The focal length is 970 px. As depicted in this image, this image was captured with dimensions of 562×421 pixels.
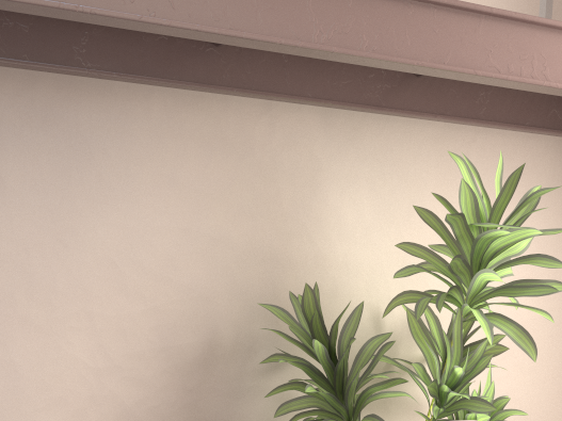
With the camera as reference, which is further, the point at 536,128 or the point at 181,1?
the point at 536,128

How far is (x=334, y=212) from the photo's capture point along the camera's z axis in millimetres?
3921

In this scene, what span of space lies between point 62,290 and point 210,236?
1.94 ft

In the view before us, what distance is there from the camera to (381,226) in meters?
4.03

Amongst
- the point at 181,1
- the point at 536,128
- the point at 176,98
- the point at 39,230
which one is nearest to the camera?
the point at 181,1

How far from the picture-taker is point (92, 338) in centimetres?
340

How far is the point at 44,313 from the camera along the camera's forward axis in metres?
3.32

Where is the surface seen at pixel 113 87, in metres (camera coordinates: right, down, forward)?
(-0.56, -0.39, 3.51)

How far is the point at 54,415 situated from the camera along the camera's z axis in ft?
10.8

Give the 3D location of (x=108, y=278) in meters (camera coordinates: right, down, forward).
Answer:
(-0.60, 0.23, 3.44)

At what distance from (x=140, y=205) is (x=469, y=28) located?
4.00 ft

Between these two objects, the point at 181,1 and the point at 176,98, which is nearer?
the point at 181,1

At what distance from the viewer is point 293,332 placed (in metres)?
3.65

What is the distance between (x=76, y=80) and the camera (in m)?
3.45

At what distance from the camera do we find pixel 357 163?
3.99 m

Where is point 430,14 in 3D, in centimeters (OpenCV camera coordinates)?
(46, -57, 329)

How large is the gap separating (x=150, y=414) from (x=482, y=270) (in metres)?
1.27

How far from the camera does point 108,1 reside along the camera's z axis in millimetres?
2768

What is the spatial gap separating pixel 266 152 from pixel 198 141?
10.7 inches

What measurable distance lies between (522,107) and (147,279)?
1.84 meters

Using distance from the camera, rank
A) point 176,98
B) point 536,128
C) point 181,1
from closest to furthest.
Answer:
point 181,1
point 176,98
point 536,128

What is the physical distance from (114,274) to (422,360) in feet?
4.61

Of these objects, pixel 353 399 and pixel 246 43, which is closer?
pixel 246 43
